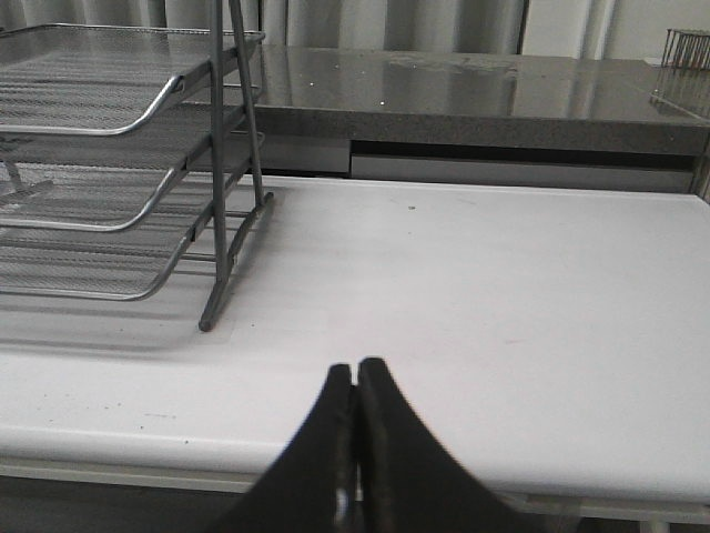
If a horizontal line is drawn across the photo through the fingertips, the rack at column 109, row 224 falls above it.
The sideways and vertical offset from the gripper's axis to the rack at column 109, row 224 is 6.3 inches left and 1.4 inches down.
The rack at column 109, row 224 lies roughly 11.7 inches from the fingertips.
